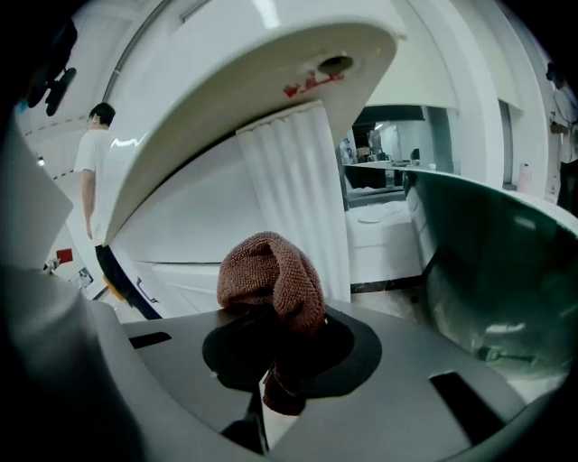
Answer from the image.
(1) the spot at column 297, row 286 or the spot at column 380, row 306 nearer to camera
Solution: The spot at column 297, row 286.
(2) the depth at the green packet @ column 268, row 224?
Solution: I don't see a green packet.
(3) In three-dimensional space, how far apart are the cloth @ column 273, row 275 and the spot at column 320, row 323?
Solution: 3.9 centimeters.
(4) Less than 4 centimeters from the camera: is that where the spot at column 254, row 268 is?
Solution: No.
